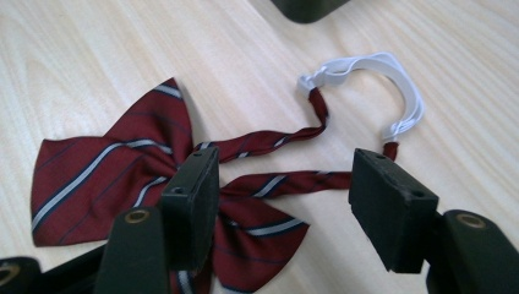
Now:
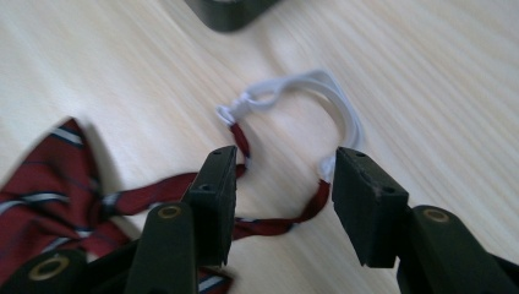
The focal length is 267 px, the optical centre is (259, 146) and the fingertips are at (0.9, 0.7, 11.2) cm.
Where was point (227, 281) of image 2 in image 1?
[304, 225]
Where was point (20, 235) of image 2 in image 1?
[121, 175]
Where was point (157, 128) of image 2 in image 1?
[241, 93]
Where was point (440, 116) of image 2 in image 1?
[486, 99]
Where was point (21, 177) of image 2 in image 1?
[124, 124]
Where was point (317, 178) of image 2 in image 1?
[381, 143]
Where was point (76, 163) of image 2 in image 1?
[176, 115]
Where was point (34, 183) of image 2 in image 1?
[136, 130]
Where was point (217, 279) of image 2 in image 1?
[296, 222]
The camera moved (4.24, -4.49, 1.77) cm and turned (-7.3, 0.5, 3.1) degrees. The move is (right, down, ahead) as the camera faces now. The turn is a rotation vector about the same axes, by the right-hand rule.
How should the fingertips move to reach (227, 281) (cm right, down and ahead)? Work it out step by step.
Same point in image 1: (304, 225)
Lens distortion: small
Without the rotation = (304, 225) rotated by (7.3, -0.5, -3.1) degrees = (304, 187)
Parallax in y = 187 - 281 = -94 px
Pixels from centre = 187 - 146 = 41 px
Depth = (focal length × move down - pixels from centre × move ahead) / parallax = (267 × (-4.49) - 41 × 1.77) / (-94) = (-1198.83 - 72.57) / (-94) = -1271.4 / (-94) = 13.5 cm
Right of the camera = (x - centre x) × depth / focal length = (227 - 259) × 13.5 / 267 = -1.6 cm
Down from the camera = (y - centre y) × depth / focal length = (281 - 146) × 13.5 / 267 = 6.8 cm
From the fingertips = (right, down, depth) - fingertips = (-1.6, 6.8, 13.5) - (0.9, 0.7, 11.2) = (-2.5, 6.1, 2.3) cm
If I closed now, would that point be between the fingertips? no
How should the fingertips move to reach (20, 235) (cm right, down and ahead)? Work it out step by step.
Same point in image 1: (121, 175)
Lens distortion: small
Without the rotation = (121, 175) rotated by (7.3, -0.5, -3.1) degrees = (120, 148)
Parallax in x = 120 - 20 = 100 px
Pixels from centre = 120 - 259 = -139 px
Depth = (focal length × move right - pixels from centre × move ahead) / parallax = (267 × 4.24 - (-139) × 1.77) / 100 = (1132.08 - (-246.03)) / 100 = 1378.11 / 100 = 13.8 cm
Right of the camera = (x - centre x) × depth / focal length = (20 - 259) × 13.8 / 267 = -12.4 cm
Down from the camera = (y - centre y) × depth / focal length = (235 - 146) × 13.8 / 267 = 4.6 cm
From the fingertips = (right, down, depth) - fingertips = (-12.4, 4.6, 13.8) - (0.9, 0.7, 11.2) = (-13.3, 3.9, 2.6) cm
If I closed now, would that point be between the fingertips? no
